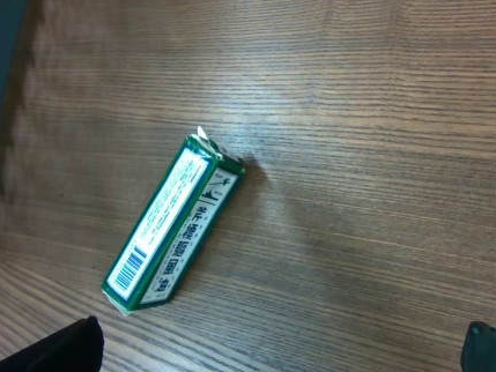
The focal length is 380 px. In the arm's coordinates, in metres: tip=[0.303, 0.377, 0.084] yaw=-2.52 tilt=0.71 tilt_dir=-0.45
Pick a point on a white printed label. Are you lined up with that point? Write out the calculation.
White printed label: pixel (220, 185)
Going straight down, the gripper lands at: (355, 306)
Error right in the image: about -0.069 m
Error up in the image: about 0.062 m
Image right, in the arm's axes = (cos(yaw), sin(yaw)) = (cos(-2.52), sin(-2.52)) = (-0.813, -0.582)
Image up, in the arm's axes = (-sin(yaw), cos(yaw)) = (0.582, -0.813)
Move = error right * image right + error up * image up = -0.069 * (-0.813, -0.582) + 0.062 * (0.582, -0.813) = (0.092, -0.010) m
Goal = tip + move = (0.303, 0.377) + (0.092, -0.010) = (0.395, 0.367) m
Distance to move = sqrt(0.092^2 + (-0.010)^2) = 0.093 m
Lined up (within 0.02 m)? 0.093 >= 0.02, so no
